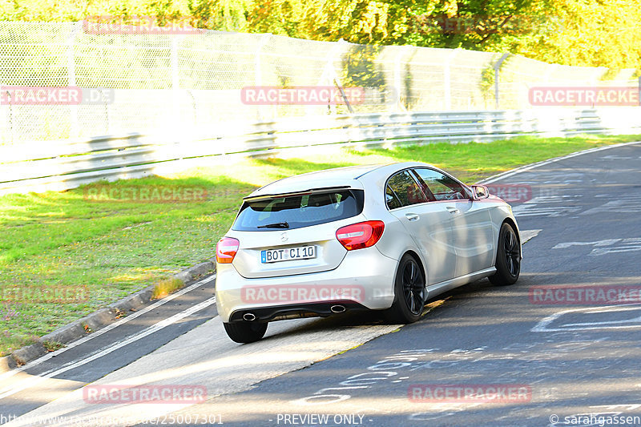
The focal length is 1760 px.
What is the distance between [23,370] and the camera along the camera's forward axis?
651 inches

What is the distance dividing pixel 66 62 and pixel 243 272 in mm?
24256

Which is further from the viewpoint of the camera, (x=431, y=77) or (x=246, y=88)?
(x=431, y=77)

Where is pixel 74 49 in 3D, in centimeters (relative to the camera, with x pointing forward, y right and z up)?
(3916, -545, 364)

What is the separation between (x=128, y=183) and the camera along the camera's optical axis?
39.7 m

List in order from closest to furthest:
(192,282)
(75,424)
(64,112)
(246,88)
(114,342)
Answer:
(75,424) < (114,342) < (192,282) < (64,112) < (246,88)

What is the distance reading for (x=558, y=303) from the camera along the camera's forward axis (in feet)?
53.6

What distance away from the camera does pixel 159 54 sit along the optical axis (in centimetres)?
4353

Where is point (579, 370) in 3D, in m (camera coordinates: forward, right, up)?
(11.81, 1.73, -1.05)

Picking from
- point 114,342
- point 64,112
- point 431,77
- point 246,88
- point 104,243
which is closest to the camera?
point 114,342

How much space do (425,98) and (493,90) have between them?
5.81m

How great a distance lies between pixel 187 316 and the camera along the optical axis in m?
19.4

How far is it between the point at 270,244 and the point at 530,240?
932 centimetres

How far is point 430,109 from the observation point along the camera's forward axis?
204 ft

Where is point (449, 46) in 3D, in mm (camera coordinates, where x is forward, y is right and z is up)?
(79875, 5856, 7579)

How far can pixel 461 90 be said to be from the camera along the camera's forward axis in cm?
6419

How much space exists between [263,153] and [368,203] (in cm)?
3213

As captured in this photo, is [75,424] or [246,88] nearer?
[75,424]

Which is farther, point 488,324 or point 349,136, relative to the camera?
point 349,136

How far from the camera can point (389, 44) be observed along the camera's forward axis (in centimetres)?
7794

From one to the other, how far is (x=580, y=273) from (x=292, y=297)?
4.70m

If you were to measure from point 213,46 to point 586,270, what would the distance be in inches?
1102

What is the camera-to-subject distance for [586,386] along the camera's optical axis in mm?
11078
